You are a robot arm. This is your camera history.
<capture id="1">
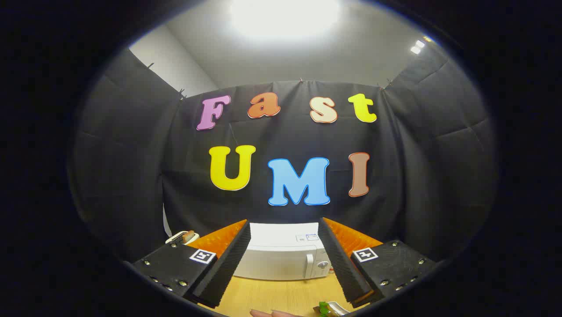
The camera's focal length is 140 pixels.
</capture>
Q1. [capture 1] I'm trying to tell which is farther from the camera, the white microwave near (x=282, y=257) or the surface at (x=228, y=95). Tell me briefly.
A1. Farther: the surface at (x=228, y=95)

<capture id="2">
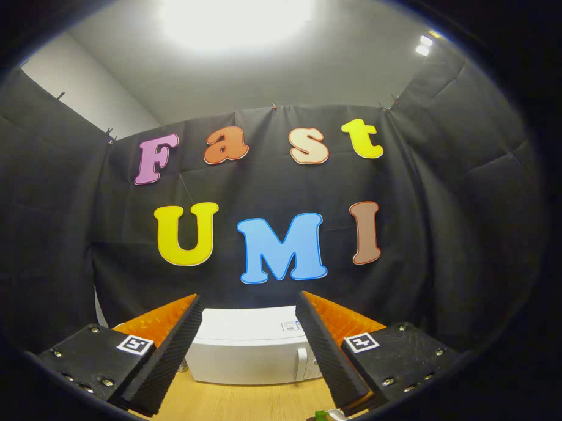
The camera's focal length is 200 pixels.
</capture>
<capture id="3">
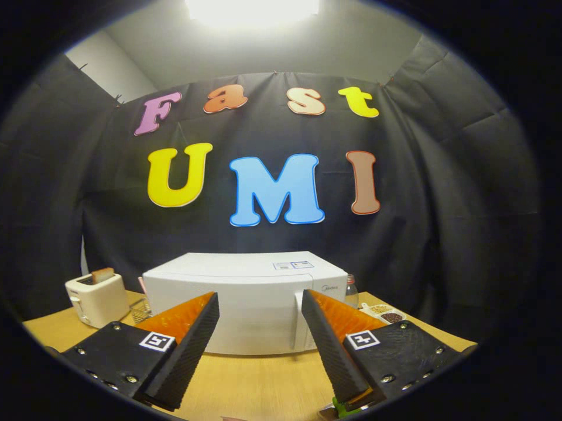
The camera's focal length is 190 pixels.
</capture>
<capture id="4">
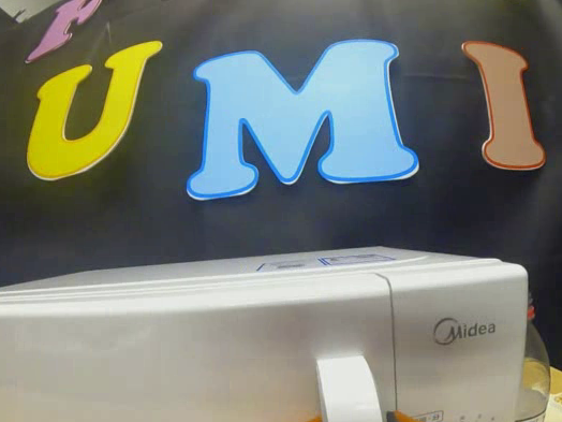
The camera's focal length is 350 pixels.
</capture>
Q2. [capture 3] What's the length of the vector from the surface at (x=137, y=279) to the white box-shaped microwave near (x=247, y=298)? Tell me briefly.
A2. Looks like 26.2 in.

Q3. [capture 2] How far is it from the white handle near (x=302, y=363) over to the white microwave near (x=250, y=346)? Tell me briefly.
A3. Best guess: 5.6 in.

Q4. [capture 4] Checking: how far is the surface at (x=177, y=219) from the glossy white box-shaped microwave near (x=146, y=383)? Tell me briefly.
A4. About 16.3 in, straight-line.

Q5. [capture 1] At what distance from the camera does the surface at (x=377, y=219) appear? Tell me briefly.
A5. Roughly 28.5 in from the viewpoint.

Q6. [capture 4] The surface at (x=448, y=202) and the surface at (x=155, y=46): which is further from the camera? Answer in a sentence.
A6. The surface at (x=155, y=46), it's more distant.

